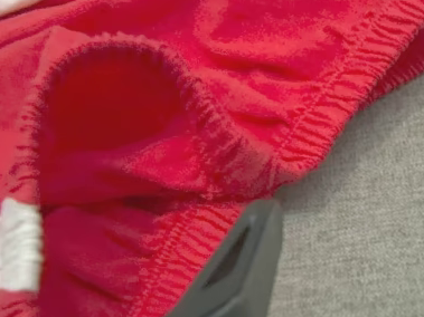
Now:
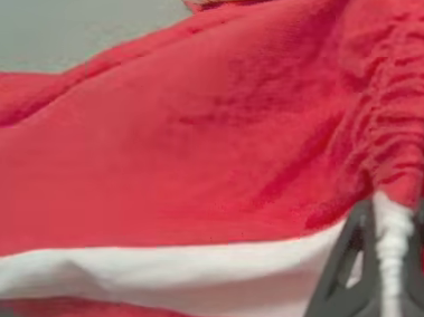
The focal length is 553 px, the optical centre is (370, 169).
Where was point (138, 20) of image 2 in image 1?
out of view
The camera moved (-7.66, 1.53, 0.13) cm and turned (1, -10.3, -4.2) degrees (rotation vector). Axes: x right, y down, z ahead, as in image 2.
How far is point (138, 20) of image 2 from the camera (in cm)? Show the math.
Same point in image 1: out of view, so can't triangulate
Estimated depth: about 35.2 cm
